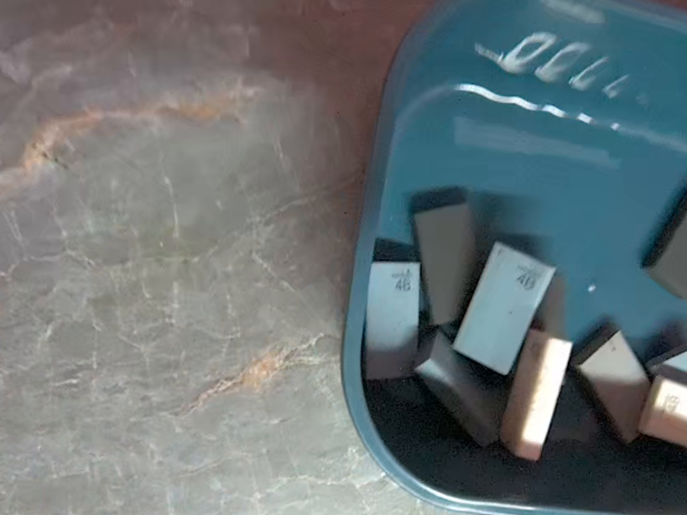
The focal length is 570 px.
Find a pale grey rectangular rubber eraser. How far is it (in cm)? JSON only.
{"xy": [394, 277], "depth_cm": 22.8}
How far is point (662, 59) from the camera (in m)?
0.205
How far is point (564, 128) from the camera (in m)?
0.247
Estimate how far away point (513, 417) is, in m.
0.223
